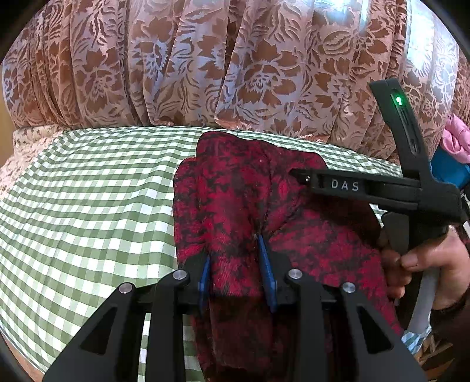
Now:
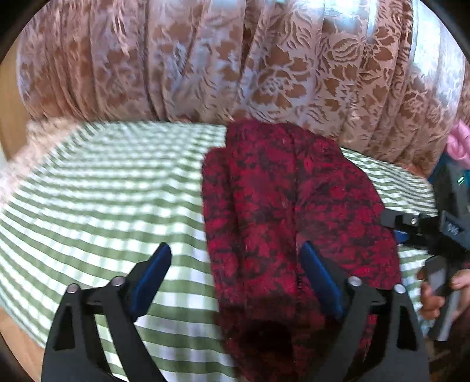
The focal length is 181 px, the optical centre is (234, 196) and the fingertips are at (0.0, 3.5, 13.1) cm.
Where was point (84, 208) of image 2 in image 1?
[61, 222]
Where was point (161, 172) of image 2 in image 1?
[139, 180]
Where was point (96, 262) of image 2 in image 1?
[72, 284]
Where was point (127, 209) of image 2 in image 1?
[102, 223]
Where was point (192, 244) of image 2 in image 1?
[170, 265]
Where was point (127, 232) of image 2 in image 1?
[101, 250]
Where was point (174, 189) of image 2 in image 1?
[151, 199]
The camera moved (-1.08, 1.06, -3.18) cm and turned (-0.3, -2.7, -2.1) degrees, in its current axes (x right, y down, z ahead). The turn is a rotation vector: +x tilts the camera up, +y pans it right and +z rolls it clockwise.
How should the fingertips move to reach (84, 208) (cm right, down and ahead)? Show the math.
Same point in image 1: (61, 222)
Lens distortion: too large to triangulate
Estimated depth ≈ 22.2 cm
Right of the camera ≈ -24.9 cm
Down from the camera ≈ 2.0 cm
Offset = (right, down, depth) - fingertips = (-24.9, 2.0, 22.2) - (0.0, 3.5, 13.1) = (-24.9, -1.5, 9.1) cm
Would the fingertips close on that exact spot? no
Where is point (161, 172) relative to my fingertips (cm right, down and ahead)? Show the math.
Same point in image 1: (139, 180)
Lens distortion: too large to triangulate
Estimated depth ≈ 29.7 cm
Right of the camera ≈ -12.8 cm
Down from the camera ≈ -4.2 cm
Offset = (right, down, depth) - fingertips = (-12.8, -4.2, 29.7) - (0.0, 3.5, 13.1) = (-12.8, -7.7, 16.6) cm
Would the fingertips close on that exact spot? no
